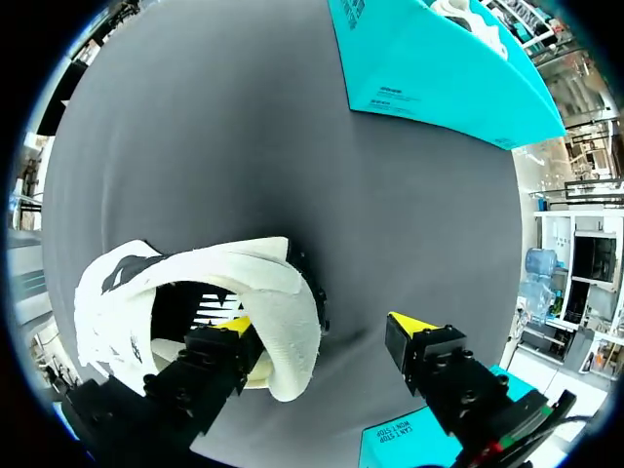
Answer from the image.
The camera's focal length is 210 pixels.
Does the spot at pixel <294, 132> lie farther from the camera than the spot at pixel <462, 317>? no
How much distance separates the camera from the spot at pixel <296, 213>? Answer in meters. 0.172
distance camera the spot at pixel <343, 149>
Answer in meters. 0.177
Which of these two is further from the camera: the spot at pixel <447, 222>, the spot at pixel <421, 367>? spot at pixel <447, 222>
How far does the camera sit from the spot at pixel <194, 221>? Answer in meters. 0.155
